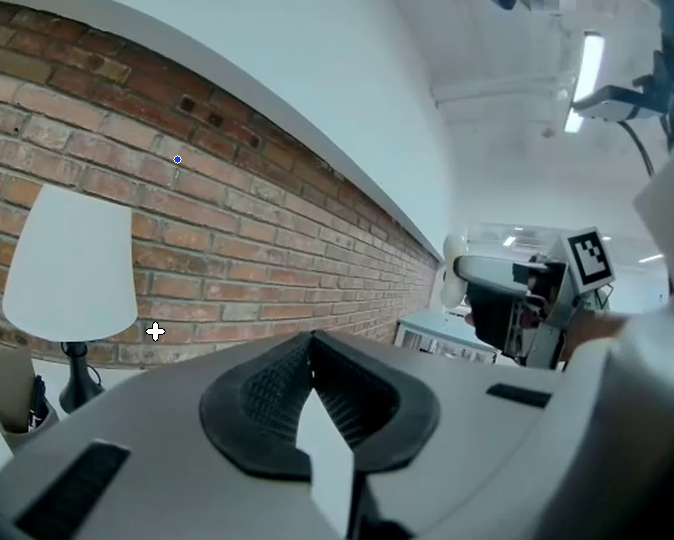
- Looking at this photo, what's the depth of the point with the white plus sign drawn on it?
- Approximately 13.0 inches.
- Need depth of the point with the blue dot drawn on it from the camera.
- Looks like 11.4 inches.
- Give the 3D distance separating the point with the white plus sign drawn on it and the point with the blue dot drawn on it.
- Best guess: 15.1 inches.
